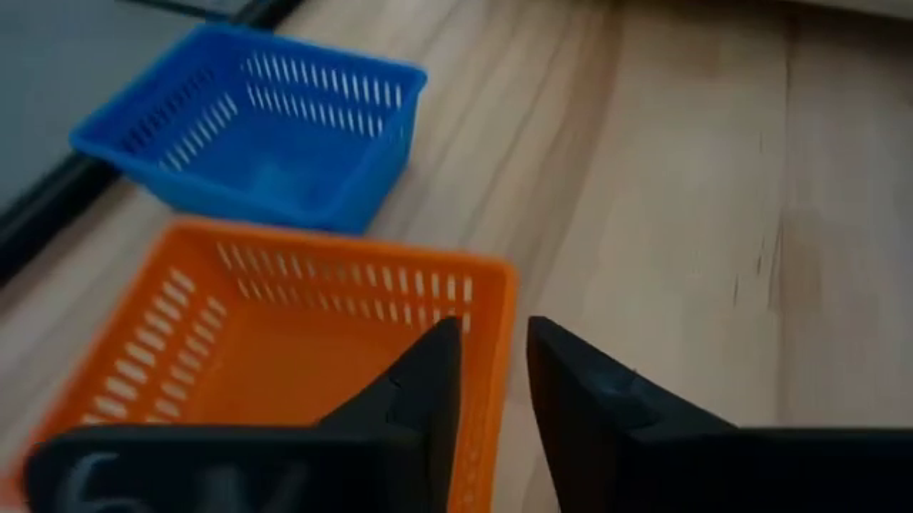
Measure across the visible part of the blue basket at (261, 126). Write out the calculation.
Physical size ≈ 16.0 cm
Edges: (116, 97), (406, 162)
Apparent size = √((406 - 116)² + (162 - 97)²) = 297 px
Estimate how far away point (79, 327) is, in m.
0.236
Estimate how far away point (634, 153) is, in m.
0.293
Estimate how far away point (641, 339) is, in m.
0.225
